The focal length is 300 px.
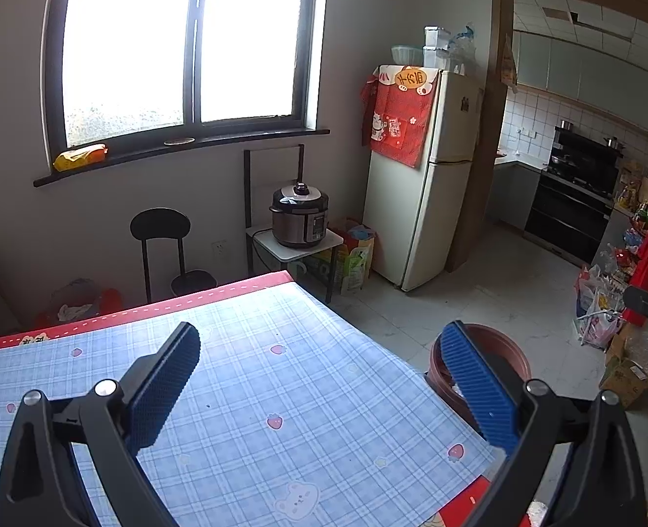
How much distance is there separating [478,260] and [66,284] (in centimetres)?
284.9

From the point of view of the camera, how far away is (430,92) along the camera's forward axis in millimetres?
1300

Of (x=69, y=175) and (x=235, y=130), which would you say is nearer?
(x=69, y=175)

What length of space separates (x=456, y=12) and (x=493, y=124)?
0.86 meters

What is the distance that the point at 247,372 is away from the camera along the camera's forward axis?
514mm

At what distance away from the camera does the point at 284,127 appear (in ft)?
5.28

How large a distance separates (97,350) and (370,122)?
69.17 inches

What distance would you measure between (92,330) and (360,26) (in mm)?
1950

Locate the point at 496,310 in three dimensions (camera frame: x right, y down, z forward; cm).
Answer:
(117.3, 33.9, 180.4)

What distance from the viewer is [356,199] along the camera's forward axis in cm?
207.3

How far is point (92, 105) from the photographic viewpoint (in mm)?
901

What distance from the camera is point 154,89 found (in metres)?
1.07

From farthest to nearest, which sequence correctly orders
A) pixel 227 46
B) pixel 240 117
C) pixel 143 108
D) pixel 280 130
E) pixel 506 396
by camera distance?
pixel 280 130
pixel 240 117
pixel 227 46
pixel 143 108
pixel 506 396

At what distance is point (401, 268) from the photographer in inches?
73.45

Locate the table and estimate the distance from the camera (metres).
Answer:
(248, 393), 0.477 metres

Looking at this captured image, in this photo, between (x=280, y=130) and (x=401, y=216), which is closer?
(x=280, y=130)

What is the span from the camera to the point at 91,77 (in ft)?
2.71

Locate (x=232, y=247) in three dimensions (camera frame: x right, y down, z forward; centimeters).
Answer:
(-51.3, -8.7, 164.6)
